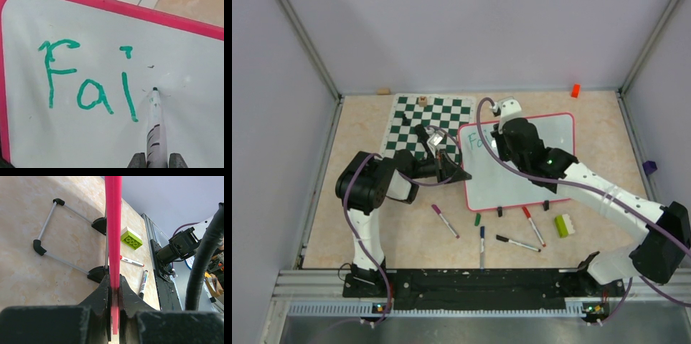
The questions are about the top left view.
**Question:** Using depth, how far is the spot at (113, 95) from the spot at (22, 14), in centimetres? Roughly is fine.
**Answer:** 7 cm

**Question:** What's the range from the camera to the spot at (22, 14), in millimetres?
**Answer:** 197 mm

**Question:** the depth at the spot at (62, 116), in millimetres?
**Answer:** 221 mm

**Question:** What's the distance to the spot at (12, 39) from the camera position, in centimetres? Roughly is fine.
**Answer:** 21 cm

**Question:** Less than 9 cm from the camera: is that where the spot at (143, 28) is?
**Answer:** no

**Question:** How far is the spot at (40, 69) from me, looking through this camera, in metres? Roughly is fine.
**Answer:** 0.21 m

